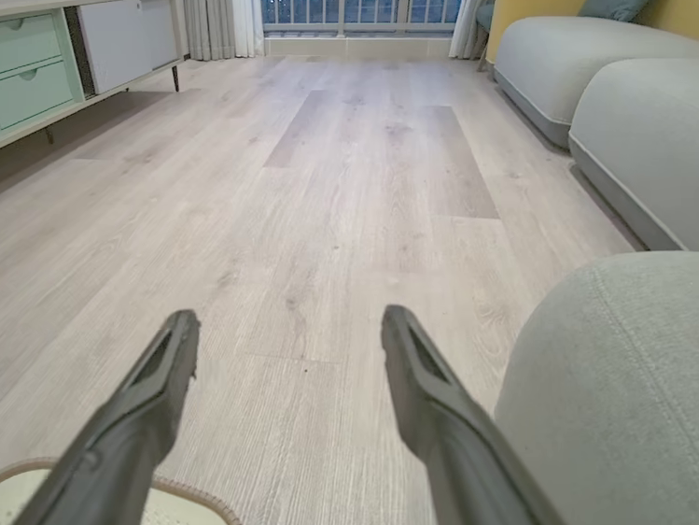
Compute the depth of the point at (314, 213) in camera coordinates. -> approx. 1346 millimeters
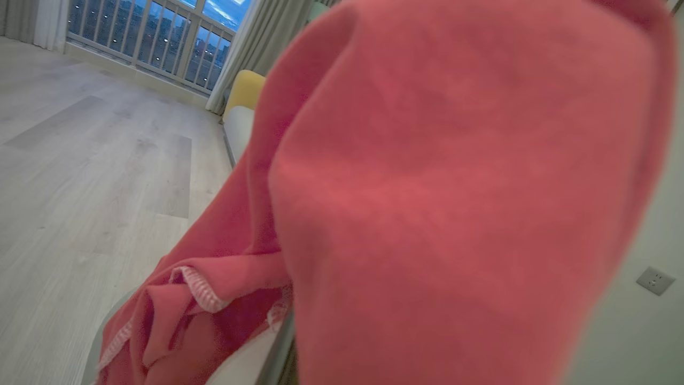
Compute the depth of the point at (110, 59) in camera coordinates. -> approx. 2903 millimeters
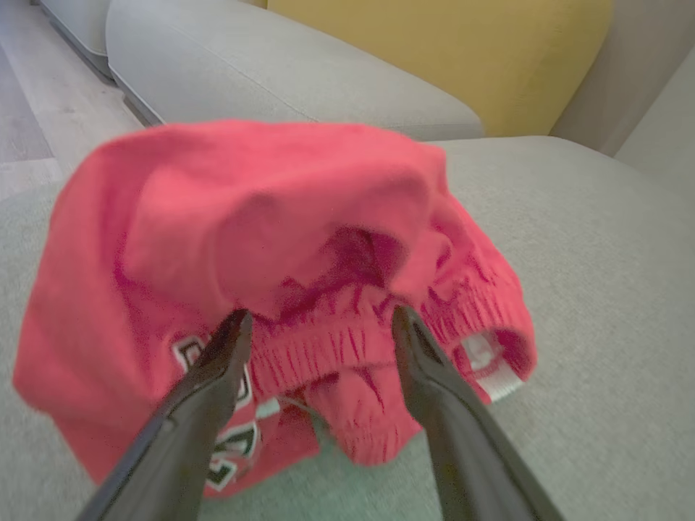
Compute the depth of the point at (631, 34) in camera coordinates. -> approx. 1015 millimeters
